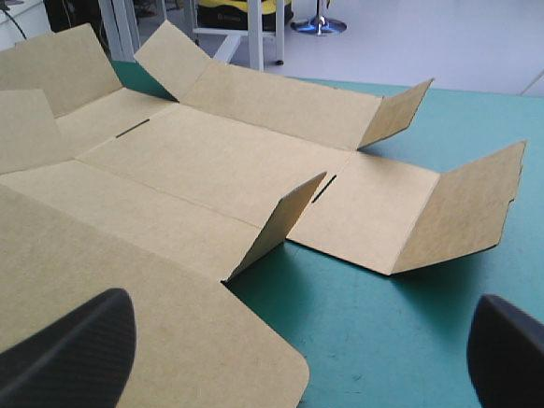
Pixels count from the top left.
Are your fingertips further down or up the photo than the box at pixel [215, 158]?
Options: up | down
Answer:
down
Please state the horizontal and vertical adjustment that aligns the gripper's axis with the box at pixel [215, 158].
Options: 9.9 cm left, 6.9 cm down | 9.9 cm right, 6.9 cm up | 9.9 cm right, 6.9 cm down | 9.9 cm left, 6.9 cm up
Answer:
9.9 cm left, 6.9 cm down
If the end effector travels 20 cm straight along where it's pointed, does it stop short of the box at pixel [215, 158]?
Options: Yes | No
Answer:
Yes
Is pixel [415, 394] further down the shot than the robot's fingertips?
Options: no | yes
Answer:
yes
